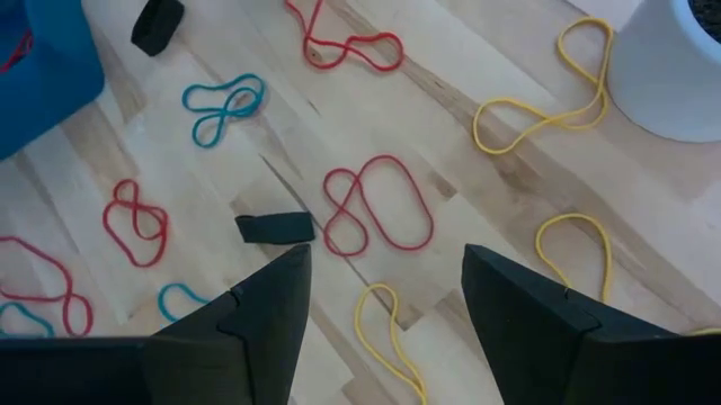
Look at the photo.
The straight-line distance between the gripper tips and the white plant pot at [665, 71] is 7 in.
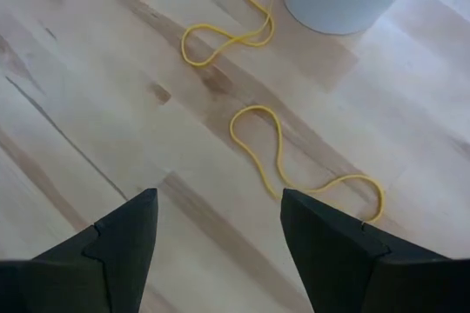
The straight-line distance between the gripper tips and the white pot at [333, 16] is 8 in.
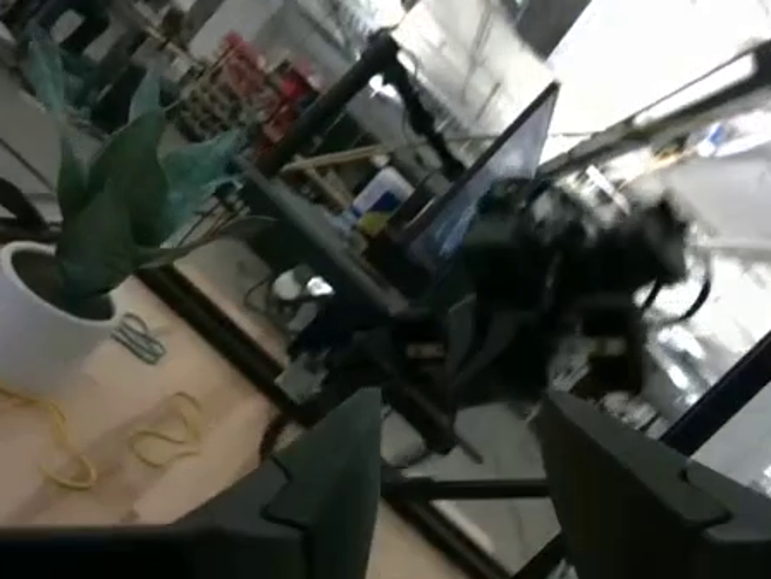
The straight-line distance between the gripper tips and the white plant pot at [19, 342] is 16 in.
